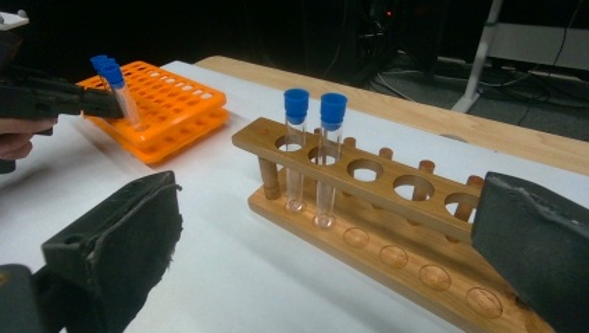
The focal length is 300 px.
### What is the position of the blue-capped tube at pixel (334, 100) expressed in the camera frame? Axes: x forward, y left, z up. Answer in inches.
(7.1, -0.9, 1.5)

